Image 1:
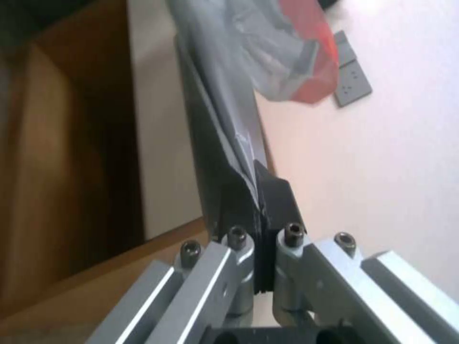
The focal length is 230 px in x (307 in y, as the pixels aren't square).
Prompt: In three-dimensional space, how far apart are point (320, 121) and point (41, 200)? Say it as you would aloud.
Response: six hundred thirty-one millimetres

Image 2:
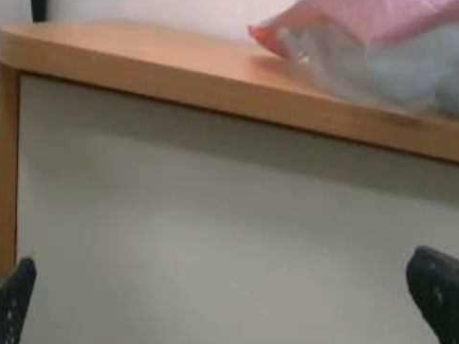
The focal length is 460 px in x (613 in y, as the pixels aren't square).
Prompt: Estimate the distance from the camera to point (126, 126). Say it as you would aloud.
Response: two hundred fifty-seven millimetres

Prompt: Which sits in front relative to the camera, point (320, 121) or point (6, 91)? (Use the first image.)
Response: point (6, 91)

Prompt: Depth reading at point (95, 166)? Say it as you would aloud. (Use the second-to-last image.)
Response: five hundred sixty-four millimetres

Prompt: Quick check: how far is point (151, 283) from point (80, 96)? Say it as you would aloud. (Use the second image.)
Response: ninety-three millimetres

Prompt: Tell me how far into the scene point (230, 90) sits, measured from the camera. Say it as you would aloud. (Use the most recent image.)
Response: two hundred forty-four millimetres

